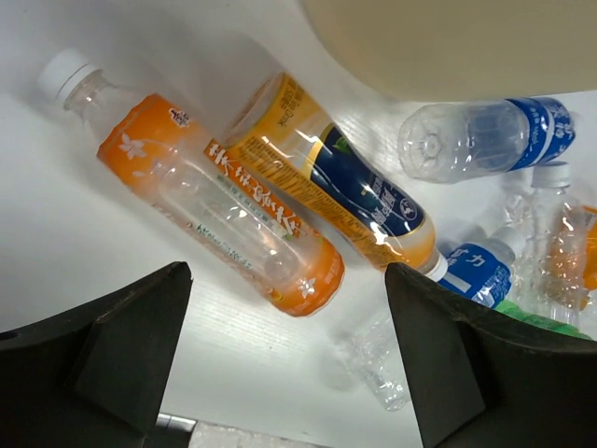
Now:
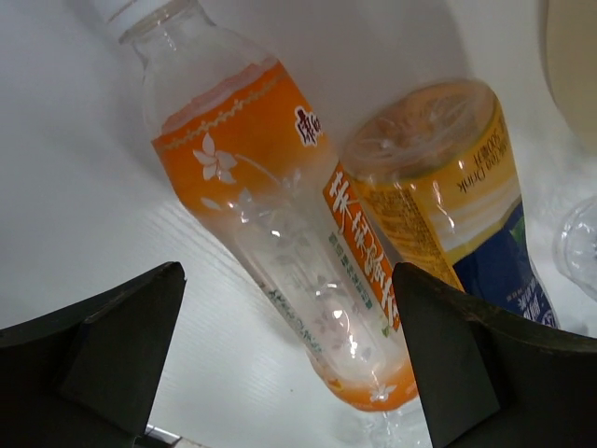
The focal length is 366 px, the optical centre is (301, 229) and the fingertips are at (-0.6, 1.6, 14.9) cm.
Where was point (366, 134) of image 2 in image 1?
[233, 125]
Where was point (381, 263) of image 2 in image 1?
[269, 197]
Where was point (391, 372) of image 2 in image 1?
[307, 267]
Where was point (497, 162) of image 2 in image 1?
[298, 104]
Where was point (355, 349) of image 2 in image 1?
[274, 256]
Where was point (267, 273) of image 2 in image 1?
[189, 213]
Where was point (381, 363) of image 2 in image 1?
[296, 262]
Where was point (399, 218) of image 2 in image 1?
[261, 159]
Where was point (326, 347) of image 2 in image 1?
[252, 261]
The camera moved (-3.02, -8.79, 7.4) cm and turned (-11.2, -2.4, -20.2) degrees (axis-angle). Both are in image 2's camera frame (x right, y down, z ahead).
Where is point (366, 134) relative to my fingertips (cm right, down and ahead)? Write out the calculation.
In image 1: (233, 125)
Lens distortion: small
Without the rotation = (233, 125) rotated by (11.2, 2.4, 20.2) degrees = (300, 28)
Parallax in y = 28 - 134 = -106 px
Pixels from centre = 28 - 229 = -201 px
Depth = (focal length * move down - pixels from centre * move ahead) / parallax = (366 * (-8.79) - (-201) * 7.4) / (-106) = (-3217.14 - (-1487.4)) / (-106) = -1729.74 / (-106) = 16.3 cm
Right of the camera = (x - centre x) * depth / focal length = (366 - 301) * 16.3 / 366 = 2.9 cm
Down from the camera = (y - centre y) * depth / focal length = (134 - 229) * 16.3 / 366 = -4.2 cm
From the fingertips = (right, down, depth) - fingertips = (2.9, -4.2, 16.3) - (-0.6, 1.6, 14.9) = (3.5, -5.8, 1.4) cm
Between the fingers? no
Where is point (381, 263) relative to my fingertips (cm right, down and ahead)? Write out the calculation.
In image 1: (269, 197)
Lens distortion: small
Without the rotation = (269, 197) rotated by (11.2, 2.4, 20.2) degrees = (309, 117)
Parallax in y = 117 - 263 = -146 px
Pixels from centre = 117 - 229 = -112 px
Depth = (focal length * move down - pixels from centre * move ahead) / parallax = (366 * (-8.79) - (-112) * 7.4) / (-146) = (-3217.14 - (-828.8)) / (-146) = -2388.34 / (-146) = 16.4 cm
Right of the camera = (x - centre x) * depth / focal length = (381 - 301) * 16.4 / 366 = 3.6 cm
Down from the camera = (y - centre y) * depth / focal length = (263 - 229) * 16.4 / 366 = 1.5 cm
From the fingertips = (right, down, depth) - fingertips = (3.6, 1.5, 16.4) - (-0.6, 1.6, 14.9) = (4.2, -0.1, 1.5) cm
Between the fingers? maybe
